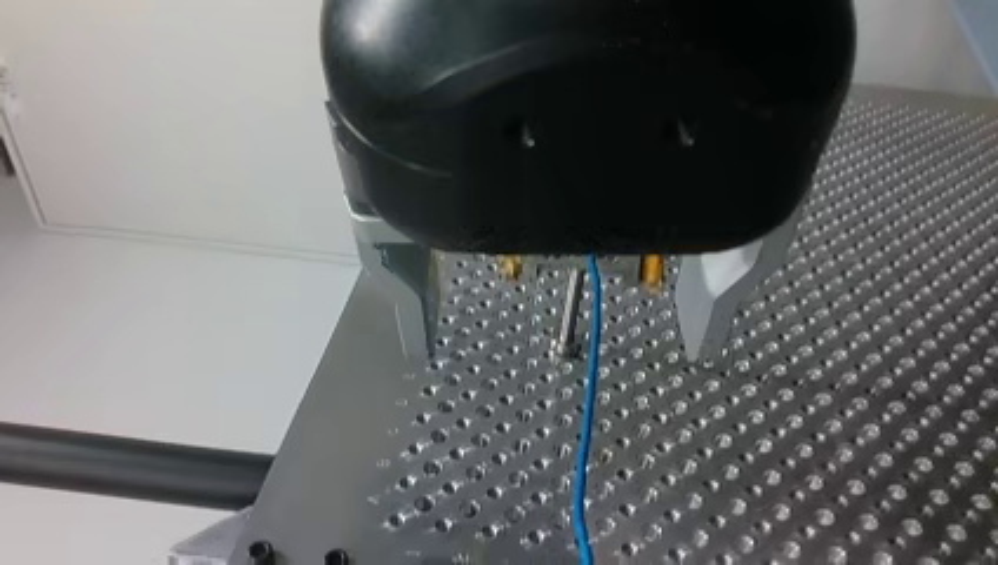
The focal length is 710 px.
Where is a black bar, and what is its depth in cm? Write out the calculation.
Position in the image: (60, 460)
Edges: (129, 498), (136, 442)
Size in the image = sqrt((136 - 129)^2 + (498 - 442)^2) = 56 px
True size ≈ 2.7 cm
Depth = focal length * true size / size in the image = 710 * 2.7 / 56 = 34.2 cm
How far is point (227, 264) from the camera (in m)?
1.570
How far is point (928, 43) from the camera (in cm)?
119.0
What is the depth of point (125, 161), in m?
1.479
